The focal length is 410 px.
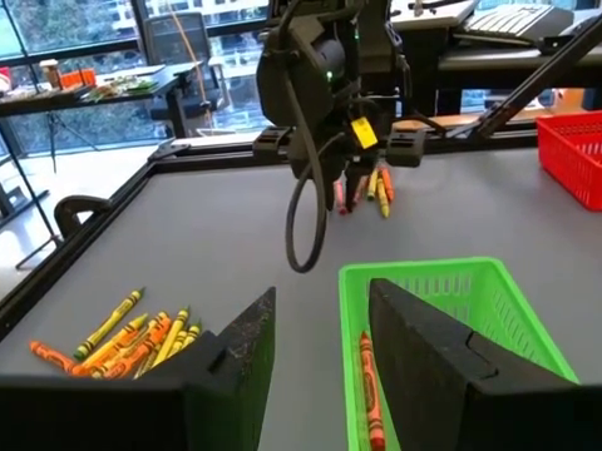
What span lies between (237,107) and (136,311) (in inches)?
125.41

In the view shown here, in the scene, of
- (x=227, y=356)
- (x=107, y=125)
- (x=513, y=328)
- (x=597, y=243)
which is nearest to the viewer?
(x=227, y=356)

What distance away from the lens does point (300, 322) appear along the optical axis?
0.338 meters

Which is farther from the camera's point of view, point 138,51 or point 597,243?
point 138,51

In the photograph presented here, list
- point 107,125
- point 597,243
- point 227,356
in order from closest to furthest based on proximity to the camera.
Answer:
1. point 227,356
2. point 597,243
3. point 107,125

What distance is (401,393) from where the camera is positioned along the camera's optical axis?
0.082 metres

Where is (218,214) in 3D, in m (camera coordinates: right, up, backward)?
(-0.106, 0.014, -0.515)

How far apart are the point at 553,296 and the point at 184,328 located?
0.997ft

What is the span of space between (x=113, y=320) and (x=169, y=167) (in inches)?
14.03

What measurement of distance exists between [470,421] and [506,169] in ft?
1.780

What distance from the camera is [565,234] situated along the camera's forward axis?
40.6 centimetres

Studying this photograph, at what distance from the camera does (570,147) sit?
1.472 ft

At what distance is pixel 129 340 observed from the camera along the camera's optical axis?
32.6 cm

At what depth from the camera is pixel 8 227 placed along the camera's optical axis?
2440 millimetres

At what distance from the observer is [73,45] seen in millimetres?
3102

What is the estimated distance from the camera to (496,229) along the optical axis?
42.4cm

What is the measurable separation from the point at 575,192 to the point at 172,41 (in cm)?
324.5

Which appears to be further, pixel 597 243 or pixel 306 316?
pixel 597 243

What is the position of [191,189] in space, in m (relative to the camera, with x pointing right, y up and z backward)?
(-0.162, 0.052, -0.589)

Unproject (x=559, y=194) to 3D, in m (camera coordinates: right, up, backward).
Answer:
(0.289, 0.034, -0.471)

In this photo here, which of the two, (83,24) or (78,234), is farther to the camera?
(83,24)

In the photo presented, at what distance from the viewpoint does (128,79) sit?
6.799 feet

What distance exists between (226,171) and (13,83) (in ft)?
7.404
